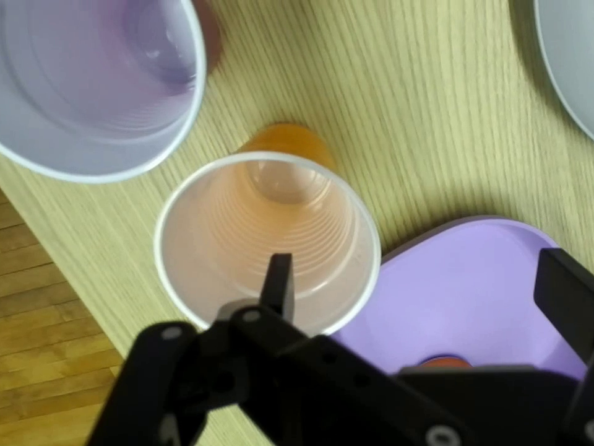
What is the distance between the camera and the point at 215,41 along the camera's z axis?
0.260 m

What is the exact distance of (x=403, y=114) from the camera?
27.7cm

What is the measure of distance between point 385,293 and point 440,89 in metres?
0.148

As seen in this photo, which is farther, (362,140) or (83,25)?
(362,140)

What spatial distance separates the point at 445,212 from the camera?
11.98 inches

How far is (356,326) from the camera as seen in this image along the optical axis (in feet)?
1.129

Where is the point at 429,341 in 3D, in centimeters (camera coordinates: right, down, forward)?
(10.3, 9.2, 34.6)

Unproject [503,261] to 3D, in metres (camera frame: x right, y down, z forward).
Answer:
(0.145, 0.027, 0.309)

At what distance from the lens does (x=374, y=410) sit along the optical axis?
7.6 centimetres

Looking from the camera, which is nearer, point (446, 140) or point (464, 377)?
point (464, 377)

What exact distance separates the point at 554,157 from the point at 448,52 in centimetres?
9.9

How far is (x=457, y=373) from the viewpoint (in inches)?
3.76

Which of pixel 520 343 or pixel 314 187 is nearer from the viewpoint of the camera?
pixel 314 187

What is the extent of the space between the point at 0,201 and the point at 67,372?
520 millimetres

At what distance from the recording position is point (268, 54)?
26.8 cm

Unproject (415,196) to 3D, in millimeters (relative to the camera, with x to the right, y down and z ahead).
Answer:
(80, -18, 300)

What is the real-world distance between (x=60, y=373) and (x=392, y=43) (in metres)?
1.400

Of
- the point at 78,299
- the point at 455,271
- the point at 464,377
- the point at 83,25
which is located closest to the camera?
the point at 464,377

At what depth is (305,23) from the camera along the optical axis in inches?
10.21

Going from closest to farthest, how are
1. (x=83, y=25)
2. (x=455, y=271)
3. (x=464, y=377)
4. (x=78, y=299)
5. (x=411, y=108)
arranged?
(x=464, y=377) → (x=83, y=25) → (x=411, y=108) → (x=455, y=271) → (x=78, y=299)

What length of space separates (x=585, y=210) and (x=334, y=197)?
17.3cm

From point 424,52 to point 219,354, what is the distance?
0.720ft

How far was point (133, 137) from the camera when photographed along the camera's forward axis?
199 mm
